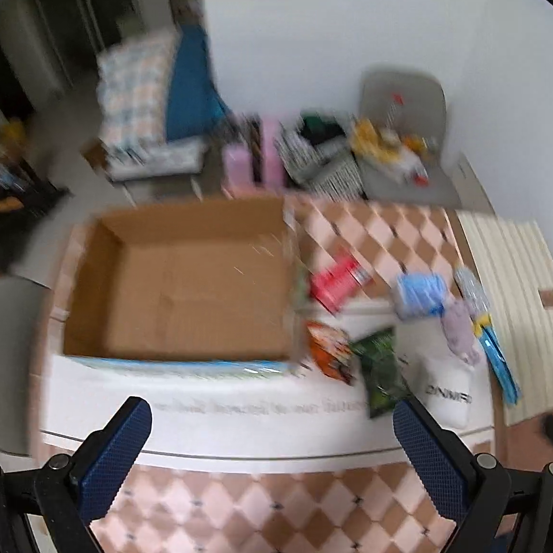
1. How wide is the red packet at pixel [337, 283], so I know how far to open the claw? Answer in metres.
0.055 metres.
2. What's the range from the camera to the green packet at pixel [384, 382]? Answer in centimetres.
38.3 centimetres.
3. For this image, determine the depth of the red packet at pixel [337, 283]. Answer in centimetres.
43.6 centimetres.
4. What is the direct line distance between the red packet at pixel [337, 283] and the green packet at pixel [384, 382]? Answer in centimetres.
16.4 centimetres.
